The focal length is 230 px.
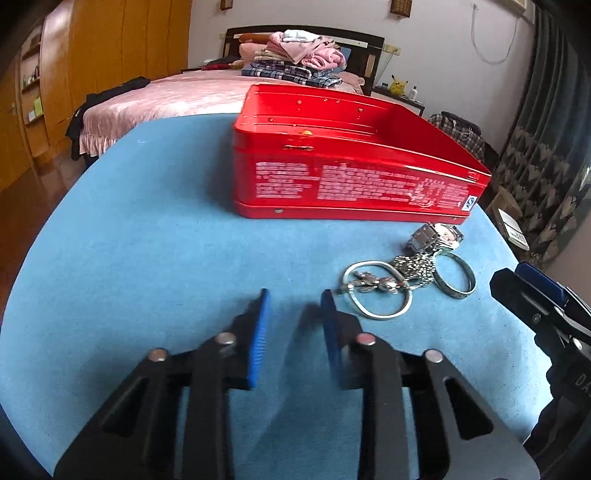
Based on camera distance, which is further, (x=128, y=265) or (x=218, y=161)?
(x=218, y=161)

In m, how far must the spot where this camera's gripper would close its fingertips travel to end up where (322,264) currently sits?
0.03

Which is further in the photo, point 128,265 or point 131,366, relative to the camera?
point 128,265

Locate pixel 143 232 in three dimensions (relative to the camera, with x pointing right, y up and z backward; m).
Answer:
(-0.118, 0.007, -0.146)

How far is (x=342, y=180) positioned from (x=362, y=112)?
249mm

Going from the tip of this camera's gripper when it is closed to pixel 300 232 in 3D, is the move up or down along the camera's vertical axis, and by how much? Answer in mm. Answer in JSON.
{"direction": "up", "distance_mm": 42}

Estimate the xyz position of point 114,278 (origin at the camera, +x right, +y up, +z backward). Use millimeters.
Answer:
(-124, -24, -116)

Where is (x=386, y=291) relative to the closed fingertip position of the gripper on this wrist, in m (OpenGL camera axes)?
(0.059, 0.002, -0.008)

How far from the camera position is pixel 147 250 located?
0.448 feet

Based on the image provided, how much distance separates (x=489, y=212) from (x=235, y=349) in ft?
6.17

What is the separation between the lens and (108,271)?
118mm

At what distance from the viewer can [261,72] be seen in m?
1.12

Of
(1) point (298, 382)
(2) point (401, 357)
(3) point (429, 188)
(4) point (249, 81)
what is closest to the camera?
(2) point (401, 357)

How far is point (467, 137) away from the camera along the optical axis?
1460mm

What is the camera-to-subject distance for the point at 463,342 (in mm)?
114

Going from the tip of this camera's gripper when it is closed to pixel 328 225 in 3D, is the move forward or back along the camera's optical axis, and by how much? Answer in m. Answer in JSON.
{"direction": "forward", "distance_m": 0.045}

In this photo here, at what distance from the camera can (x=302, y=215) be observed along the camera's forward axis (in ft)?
0.56

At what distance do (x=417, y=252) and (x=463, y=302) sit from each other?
5.7 centimetres

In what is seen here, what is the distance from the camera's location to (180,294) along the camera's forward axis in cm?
11.9

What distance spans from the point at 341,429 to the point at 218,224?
0.504 feet

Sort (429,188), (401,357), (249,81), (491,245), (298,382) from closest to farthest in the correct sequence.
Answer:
(401,357) → (298,382) → (429,188) → (491,245) → (249,81)

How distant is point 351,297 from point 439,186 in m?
0.12

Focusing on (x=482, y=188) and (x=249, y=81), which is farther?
(x=249, y=81)

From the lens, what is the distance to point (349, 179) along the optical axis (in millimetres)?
153

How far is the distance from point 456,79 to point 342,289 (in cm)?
251.3

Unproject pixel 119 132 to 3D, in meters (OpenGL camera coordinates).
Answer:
(-0.772, 0.476, -0.669)

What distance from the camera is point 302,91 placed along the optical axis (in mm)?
284
